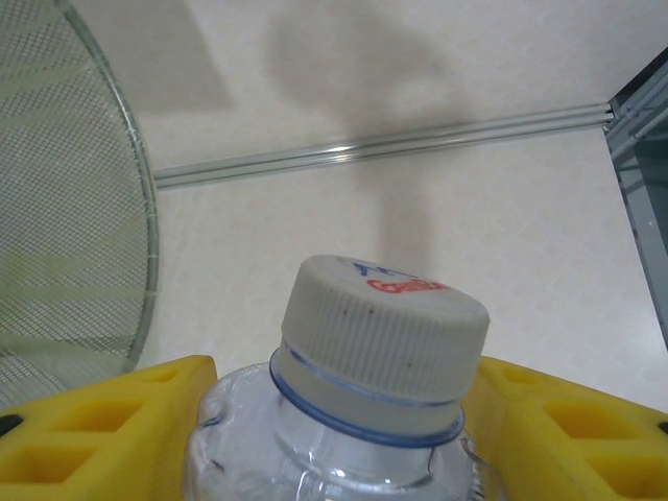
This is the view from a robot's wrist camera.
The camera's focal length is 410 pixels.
What's the distance between point 326,305 and point 132,169?
[A] 0.28 m
[B] 0.61 m
[C] 0.13 m
Answer: [A] 0.28 m
What is the distance between the camera and point 326,305?
[A] 0.14 m
[B] 0.07 m
Answer: [B] 0.07 m
Which is nearer to the camera, would you say: point 655,192 or point 611,398?
[A] point 655,192
[B] point 611,398
Answer: [B] point 611,398
Out of point 575,88 and point 132,169, which is closer in?
[A] point 575,88
[B] point 132,169
Answer: [B] point 132,169
